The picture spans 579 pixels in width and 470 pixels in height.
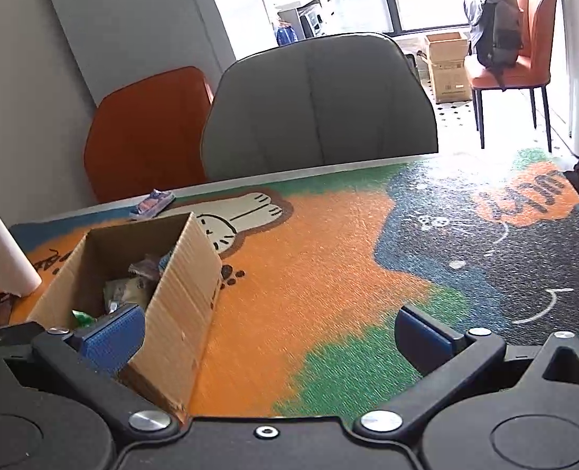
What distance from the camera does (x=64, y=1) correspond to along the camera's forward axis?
87.9 cm

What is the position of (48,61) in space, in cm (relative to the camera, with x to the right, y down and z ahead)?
(-72.3, -51.8, 94.0)

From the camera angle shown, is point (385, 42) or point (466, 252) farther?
point (385, 42)

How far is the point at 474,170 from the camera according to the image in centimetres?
48.6

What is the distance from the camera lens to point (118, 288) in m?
0.394

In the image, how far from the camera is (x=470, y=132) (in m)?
1.988

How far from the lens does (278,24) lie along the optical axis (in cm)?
144.5

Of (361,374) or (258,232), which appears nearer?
(361,374)

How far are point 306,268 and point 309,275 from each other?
1.2 centimetres

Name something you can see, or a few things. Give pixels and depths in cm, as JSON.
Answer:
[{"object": "box", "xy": [180, 287], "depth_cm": 33.7}]

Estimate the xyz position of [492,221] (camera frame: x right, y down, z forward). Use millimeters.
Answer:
(230, -13, 404)

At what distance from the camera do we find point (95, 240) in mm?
432

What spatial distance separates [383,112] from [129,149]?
0.701 meters

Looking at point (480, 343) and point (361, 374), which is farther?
point (361, 374)

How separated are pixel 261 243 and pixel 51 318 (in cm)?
26.5

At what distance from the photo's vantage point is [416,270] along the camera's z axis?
38.3cm

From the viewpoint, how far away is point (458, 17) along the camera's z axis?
8.400 feet

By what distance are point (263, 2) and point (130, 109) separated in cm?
63.9
